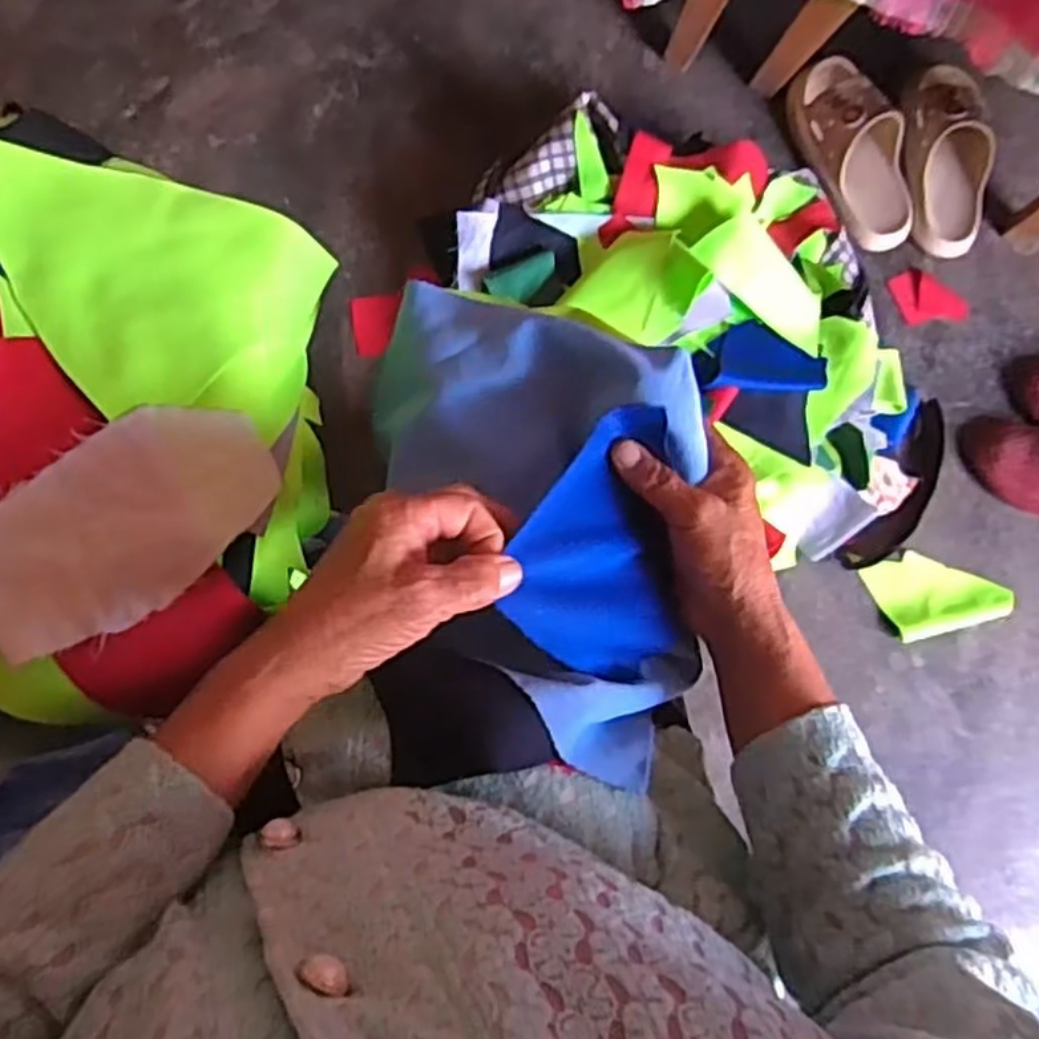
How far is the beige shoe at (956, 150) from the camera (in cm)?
100.5
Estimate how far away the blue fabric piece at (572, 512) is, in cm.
45.7
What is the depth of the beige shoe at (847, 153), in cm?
97.9
